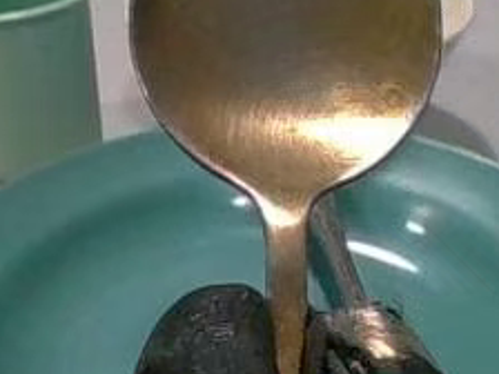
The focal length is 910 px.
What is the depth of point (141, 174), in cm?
34.1
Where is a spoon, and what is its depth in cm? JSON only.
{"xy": [286, 25], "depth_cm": 12.4}
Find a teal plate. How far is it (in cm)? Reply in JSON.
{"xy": [18, 321], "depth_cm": 29.4}
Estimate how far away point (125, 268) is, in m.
0.32
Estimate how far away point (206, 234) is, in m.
0.34
